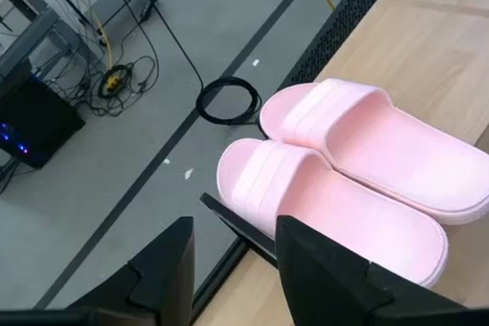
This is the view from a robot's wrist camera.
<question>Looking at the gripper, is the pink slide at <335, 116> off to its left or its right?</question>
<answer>right</answer>
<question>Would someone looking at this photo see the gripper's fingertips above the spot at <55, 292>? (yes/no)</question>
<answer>yes</answer>
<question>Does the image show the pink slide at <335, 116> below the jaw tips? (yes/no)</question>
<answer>no</answer>
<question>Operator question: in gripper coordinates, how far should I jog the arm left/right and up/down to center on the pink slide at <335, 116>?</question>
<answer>right 12.6 cm, then down 2.5 cm</answer>
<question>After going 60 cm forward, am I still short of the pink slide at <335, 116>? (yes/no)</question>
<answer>no</answer>
